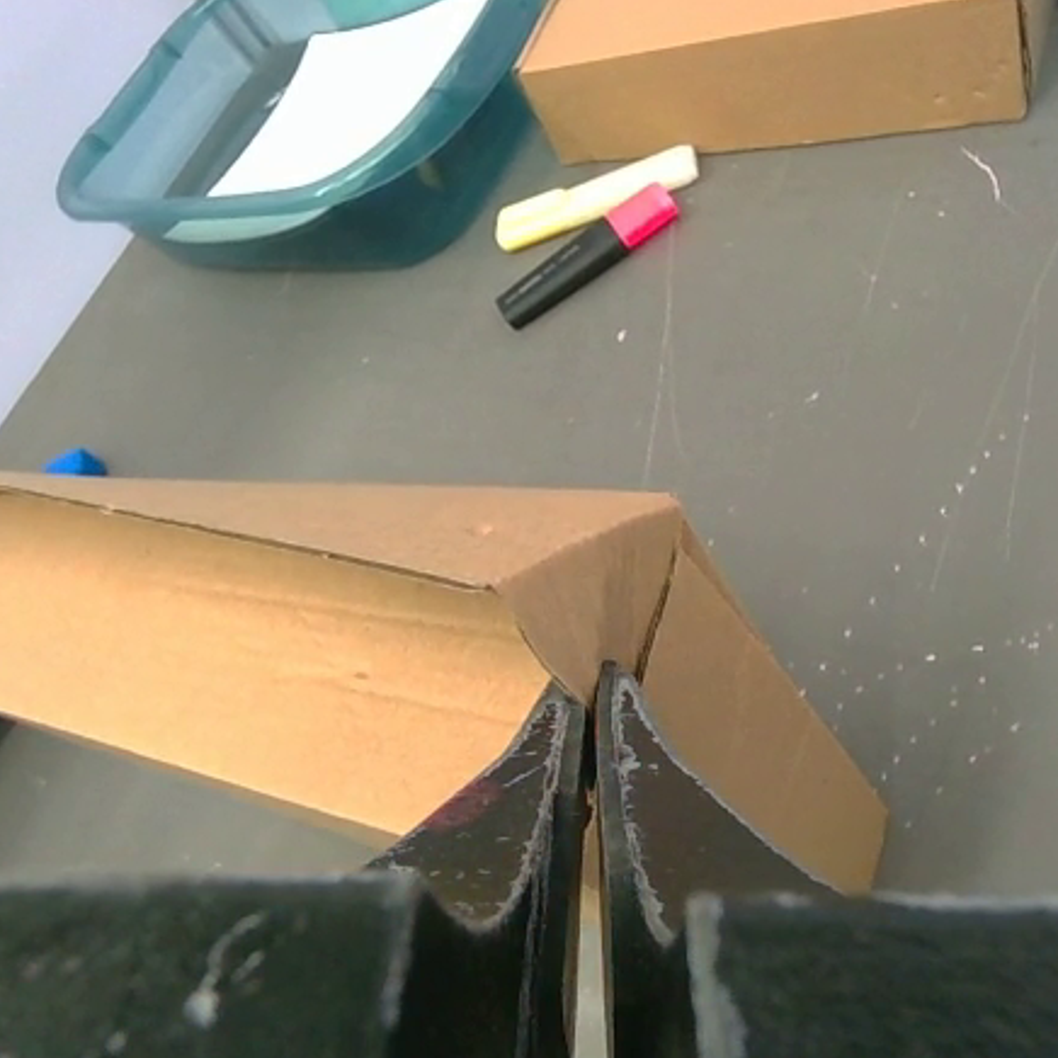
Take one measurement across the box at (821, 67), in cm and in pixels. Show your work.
Actual span ≈ 25.9 cm
Edges: (520, 67), (1034, 67)
Apparent span = 1034 − 520 = 514 px
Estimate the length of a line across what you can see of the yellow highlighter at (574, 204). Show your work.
Actual span ≈ 11.6 cm
Edges: (497, 234), (694, 160)
Apparent span = √((694 − 497)² + (234 − 160)²) = 210 px
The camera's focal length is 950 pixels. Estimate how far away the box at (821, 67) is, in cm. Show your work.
Distance = focal length × actual span ÷ apparent span = 950 × 25.9 ÷ 514 = 47.9 cm
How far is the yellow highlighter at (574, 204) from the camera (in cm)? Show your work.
Distance = focal length × actual span ÷ apparent span = 950 × 11.6 ÷ 210 = 52.5 cm
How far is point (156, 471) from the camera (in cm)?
58.8
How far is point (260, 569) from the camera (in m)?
0.215
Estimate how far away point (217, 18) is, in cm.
72.9
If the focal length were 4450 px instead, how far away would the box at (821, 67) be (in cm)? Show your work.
Distance = focal length × actual span ÷ apparent span = 4450 × 25.9 ÷ 514 = 224.2 cm
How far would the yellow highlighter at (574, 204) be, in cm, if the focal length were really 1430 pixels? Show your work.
Distance = focal length × actual span ÷ apparent span = 1430 × 11.6 ÷ 210 = 79.0 cm
